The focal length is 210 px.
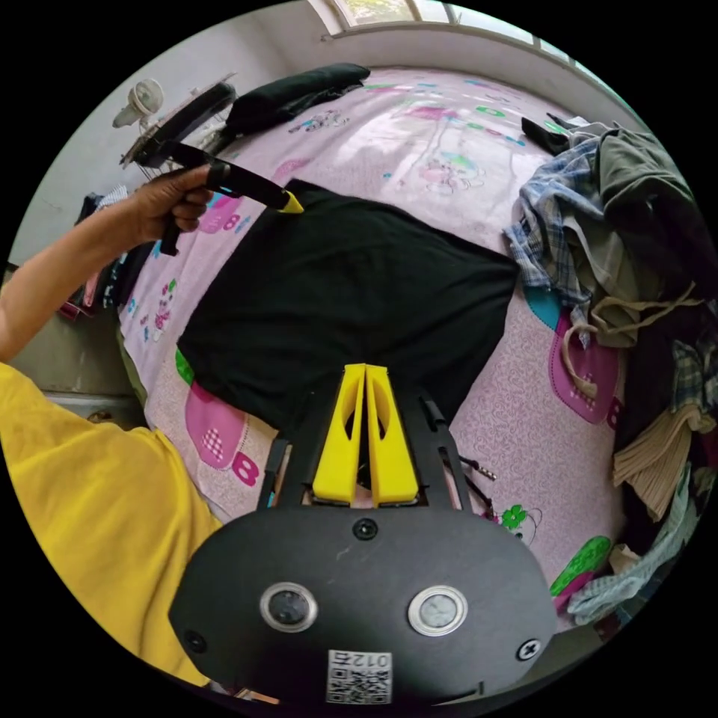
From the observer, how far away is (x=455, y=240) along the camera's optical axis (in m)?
0.18

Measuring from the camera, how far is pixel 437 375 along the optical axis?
16.4cm

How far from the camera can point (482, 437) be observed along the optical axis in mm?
173

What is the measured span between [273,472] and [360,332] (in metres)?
0.14

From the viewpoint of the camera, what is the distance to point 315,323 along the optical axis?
0.20 m

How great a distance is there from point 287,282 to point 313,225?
0.08 meters

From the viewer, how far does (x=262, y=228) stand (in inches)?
9.06

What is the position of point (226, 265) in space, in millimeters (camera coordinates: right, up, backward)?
(-188, 138, -236)

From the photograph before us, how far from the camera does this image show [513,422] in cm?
16.7

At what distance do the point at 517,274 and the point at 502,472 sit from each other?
19.8 cm

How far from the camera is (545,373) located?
0.16m

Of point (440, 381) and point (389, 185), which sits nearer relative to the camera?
point (440, 381)

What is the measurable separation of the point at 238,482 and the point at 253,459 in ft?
0.15

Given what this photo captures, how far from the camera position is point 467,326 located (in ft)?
0.53

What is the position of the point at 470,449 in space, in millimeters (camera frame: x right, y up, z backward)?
(105, -80, -174)

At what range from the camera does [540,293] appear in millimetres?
173

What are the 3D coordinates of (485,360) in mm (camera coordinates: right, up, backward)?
(108, 4, -162)

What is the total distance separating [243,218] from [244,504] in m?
0.45

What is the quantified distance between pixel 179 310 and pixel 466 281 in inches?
17.48
